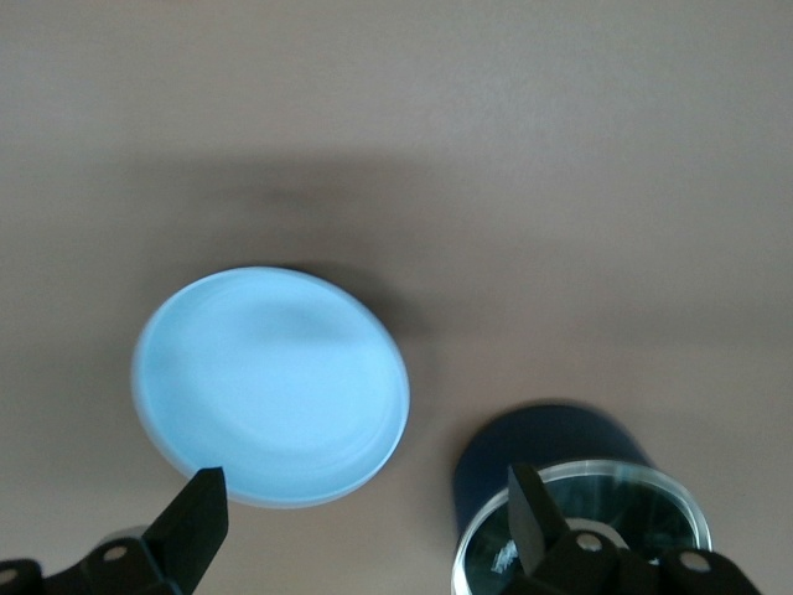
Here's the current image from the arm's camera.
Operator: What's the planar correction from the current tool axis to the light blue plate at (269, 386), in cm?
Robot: left 9 cm and down 3 cm
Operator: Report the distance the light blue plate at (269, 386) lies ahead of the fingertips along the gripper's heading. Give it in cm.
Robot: 21 cm
